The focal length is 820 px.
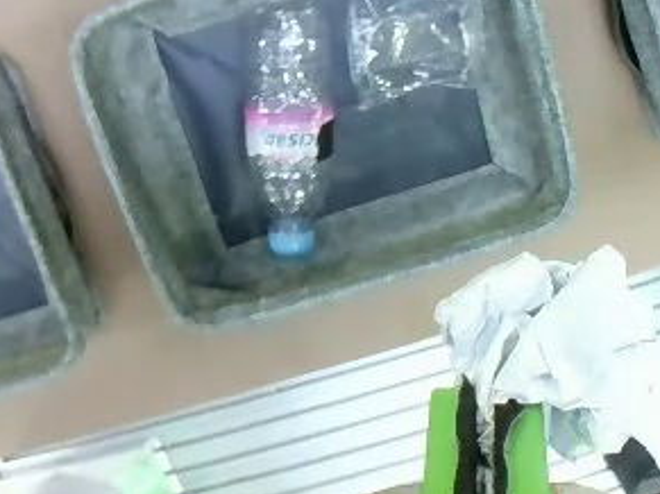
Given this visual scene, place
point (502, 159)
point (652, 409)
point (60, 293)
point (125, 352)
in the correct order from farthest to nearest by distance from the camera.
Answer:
1. point (125, 352)
2. point (502, 159)
3. point (60, 293)
4. point (652, 409)

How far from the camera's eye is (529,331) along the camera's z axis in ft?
0.468

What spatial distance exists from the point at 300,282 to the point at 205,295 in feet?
0.227

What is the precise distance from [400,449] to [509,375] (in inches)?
28.19

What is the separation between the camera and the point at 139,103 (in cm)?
56.0

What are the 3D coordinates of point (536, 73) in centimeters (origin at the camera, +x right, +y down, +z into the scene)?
(13.1, -11.1, 50.7)

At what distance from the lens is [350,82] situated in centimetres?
57.2

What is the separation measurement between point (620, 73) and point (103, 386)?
0.469 meters

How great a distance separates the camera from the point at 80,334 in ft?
1.812

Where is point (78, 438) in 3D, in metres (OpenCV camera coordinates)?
(-0.213, 0.159, 0.659)

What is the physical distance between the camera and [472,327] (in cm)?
14.8

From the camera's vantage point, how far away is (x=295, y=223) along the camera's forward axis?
1.851 feet

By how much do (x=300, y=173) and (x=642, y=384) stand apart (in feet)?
1.359

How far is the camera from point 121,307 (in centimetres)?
62.3

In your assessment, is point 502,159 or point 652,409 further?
point 502,159

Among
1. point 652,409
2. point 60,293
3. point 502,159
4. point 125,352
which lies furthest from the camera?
point 125,352

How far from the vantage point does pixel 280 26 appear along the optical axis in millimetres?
513

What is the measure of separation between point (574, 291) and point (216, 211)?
0.467 metres

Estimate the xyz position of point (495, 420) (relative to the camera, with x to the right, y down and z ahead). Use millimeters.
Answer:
(28, 30, 139)

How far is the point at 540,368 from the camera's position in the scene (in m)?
0.141

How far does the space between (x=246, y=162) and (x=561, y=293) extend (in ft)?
1.488

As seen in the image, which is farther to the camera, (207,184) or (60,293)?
(207,184)

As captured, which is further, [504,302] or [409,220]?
[409,220]
